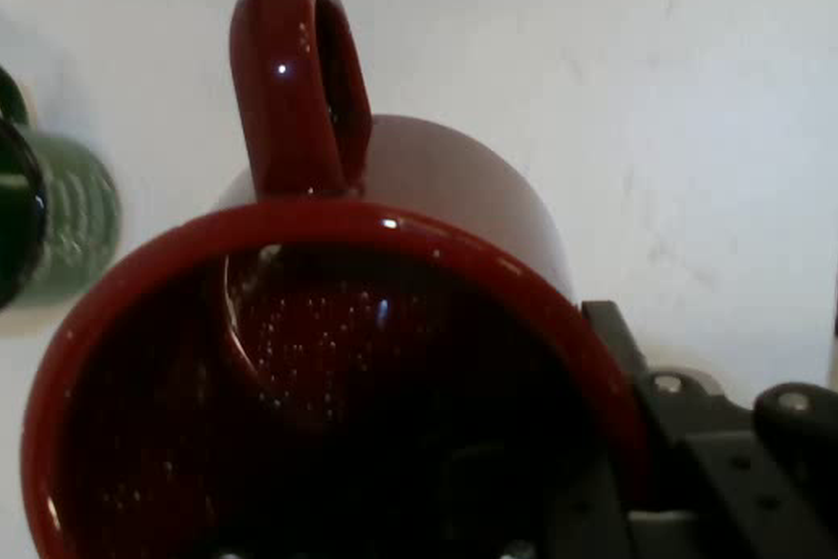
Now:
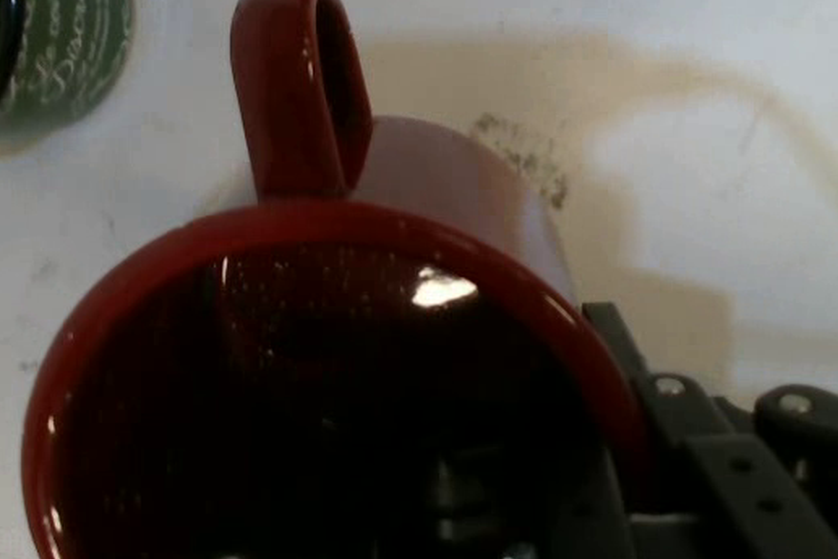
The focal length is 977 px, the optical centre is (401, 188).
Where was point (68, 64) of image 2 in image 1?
[80, 235]
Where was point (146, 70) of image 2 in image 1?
[134, 238]
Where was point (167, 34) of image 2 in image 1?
[143, 211]
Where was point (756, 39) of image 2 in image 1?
[510, 115]
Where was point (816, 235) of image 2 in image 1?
[585, 227]
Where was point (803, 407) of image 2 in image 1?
on the gripper
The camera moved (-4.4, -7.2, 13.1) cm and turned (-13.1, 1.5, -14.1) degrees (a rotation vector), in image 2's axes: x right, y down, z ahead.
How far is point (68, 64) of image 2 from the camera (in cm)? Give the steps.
Match in image 1: (80, 235)
Lens distortion: small
Corrected for the turn = (80, 235) rotated by (13.1, -1.5, 14.1) degrees = (69, -75)
Shift in y = -75 − 64 = -139 px
Pixels from centre = -75 − 188 = -263 px
Depth = (focal length × move down − pixels from centre × move ahead) ÷ shift = (977 × (-7.2) − (-263) × 13.1) ÷ (-139) = (-7034.4 − (-3445.3)) ÷ (-139) = -3589.1 ÷ (-139) = 25.8 cm
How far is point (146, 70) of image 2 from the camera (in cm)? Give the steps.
Match in image 1: (134, 238)
Lens distortion: small
Corrected for the turn = (134, 238) rotated by (13.1, -1.5, 14.1) degrees = (124, -58)
Shift in y = -58 − 70 = -128 px
Pixels from centre = -58 − 188 = -246 px
Depth = (focal length × move down − pixels from centre × move ahead) ÷ shift = (977 × (-7.2) − (-246) × 13.1) ÷ (-128) = (-7034.4 − (-3222.6)) ÷ (-128) = -3811.8 ÷ (-128) = 29.8 cm
